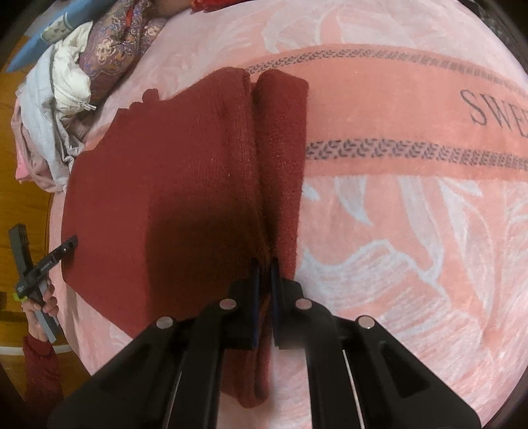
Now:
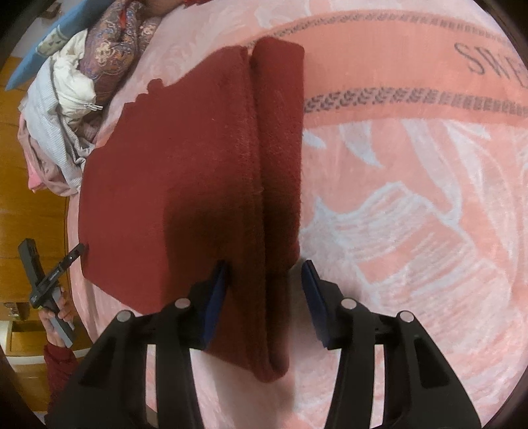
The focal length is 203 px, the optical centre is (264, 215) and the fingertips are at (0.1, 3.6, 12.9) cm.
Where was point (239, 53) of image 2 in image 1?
[241, 78]
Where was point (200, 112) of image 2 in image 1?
[194, 139]
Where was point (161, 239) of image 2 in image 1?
[146, 261]
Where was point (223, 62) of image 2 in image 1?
[224, 86]
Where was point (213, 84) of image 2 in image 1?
[211, 109]
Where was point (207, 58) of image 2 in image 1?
[208, 77]
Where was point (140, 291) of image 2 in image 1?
[122, 308]
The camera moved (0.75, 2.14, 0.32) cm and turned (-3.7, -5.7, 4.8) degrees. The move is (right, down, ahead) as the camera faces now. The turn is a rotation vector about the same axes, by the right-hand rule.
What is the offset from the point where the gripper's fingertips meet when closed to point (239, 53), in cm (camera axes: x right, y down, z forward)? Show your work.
In image 1: (241, 78)
Lens distortion: too large to triangulate
Estimated depth ≈ 13.5 cm
Right of the camera ≈ -2.3 cm
Down from the camera ≈ -14.3 cm
From the fingertips = (right, down, depth) - fingertips = (-2.3, -14.3, 13.5) - (0.1, 3.6, 12.9) = (-2.4, -17.9, 0.6) cm
Between the fingers? no
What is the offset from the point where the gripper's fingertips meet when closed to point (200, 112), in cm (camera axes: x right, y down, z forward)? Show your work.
In image 1: (194, 139)
Lens distortion: too large to triangulate
Estimated depth ≈ 15.9 cm
Right of the camera ≈ -5.8 cm
Down from the camera ≈ -9.3 cm
From the fingertips = (right, down, depth) - fingertips = (-5.8, -9.3, 15.9) - (0.1, 3.6, 12.9) = (-5.9, -12.9, 3.0) cm
Between the fingers? no
